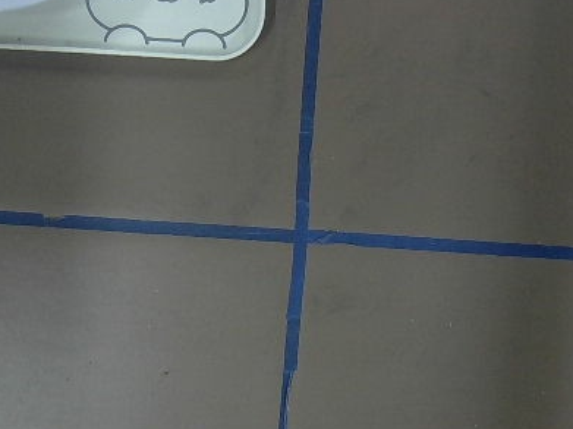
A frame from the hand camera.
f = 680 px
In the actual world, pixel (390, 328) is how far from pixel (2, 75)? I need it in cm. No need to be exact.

34 centimeters

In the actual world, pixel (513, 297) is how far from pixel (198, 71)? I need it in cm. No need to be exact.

29 centimeters

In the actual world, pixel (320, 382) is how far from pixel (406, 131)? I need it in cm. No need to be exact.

20 centimeters

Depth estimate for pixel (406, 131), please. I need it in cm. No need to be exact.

50 centimeters

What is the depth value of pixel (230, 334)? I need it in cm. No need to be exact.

51 centimeters

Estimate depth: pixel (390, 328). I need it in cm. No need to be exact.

51 centimeters

